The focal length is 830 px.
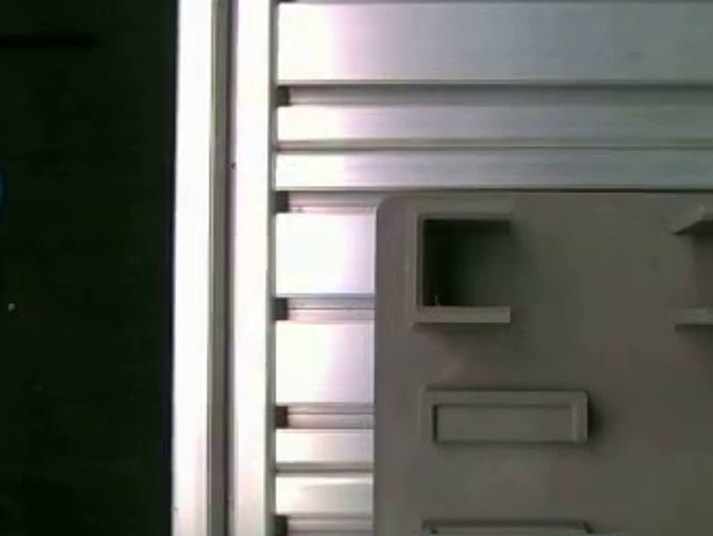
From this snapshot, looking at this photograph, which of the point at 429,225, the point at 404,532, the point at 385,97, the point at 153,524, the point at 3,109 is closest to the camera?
the point at 429,225

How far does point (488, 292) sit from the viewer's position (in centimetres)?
29.8

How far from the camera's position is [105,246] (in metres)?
1.232

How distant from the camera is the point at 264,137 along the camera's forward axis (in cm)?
31.9

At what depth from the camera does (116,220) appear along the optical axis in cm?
123.2

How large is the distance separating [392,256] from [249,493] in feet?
0.335

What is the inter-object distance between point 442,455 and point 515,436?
28 mm

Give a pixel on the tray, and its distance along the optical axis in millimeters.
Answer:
(645, 398), 288 millimeters

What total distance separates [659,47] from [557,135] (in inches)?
2.03

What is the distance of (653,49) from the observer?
0.302 metres

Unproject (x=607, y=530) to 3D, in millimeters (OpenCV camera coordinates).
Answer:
(89, 94, 285)

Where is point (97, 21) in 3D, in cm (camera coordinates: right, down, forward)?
(-36.8, -35.3, 125.7)

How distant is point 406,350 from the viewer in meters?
0.301

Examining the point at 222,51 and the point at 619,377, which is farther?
the point at 222,51

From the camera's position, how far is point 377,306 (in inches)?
11.99

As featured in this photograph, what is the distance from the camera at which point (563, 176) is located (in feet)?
0.997

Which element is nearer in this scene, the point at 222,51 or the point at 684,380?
the point at 684,380

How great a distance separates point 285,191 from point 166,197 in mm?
936
